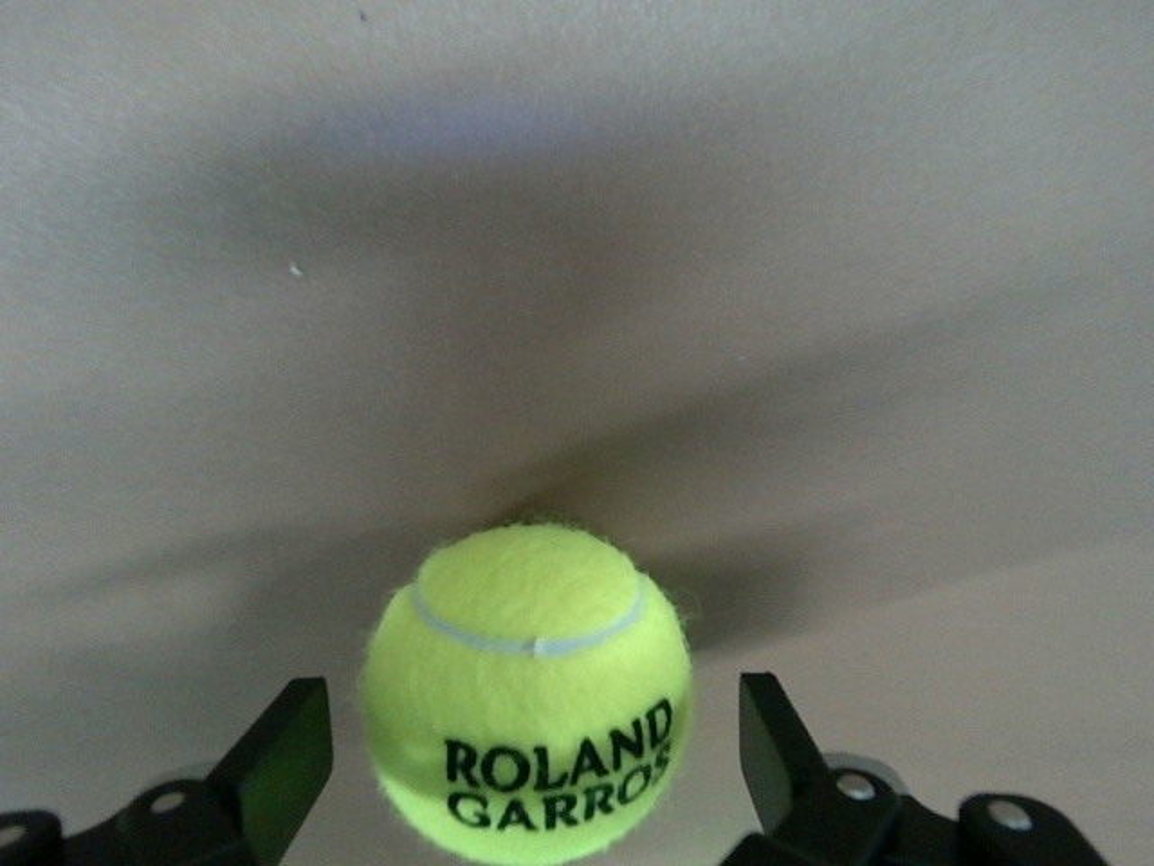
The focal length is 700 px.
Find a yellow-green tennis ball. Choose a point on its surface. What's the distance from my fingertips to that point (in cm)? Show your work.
Where the fingertips would meet: at (535, 690), depth: about 16.4 cm
Yellow-green tennis ball: at (527, 693), depth: about 12.1 cm
Forward = object depth - fingertip depth = 12.1 - 16.4 = -4.3 cm
Right of the fingertips: about 0.1 cm
Down from the fingertips: about -1.5 cm
Straight-line distance = sqrt(forward^2 + right^2 + down^2) = sqrt((-4.3)^2 + 0.1^2 + (-1.5)^2) = 4.6 cm
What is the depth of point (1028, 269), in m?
0.136
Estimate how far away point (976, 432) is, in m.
0.155
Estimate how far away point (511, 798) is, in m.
0.120
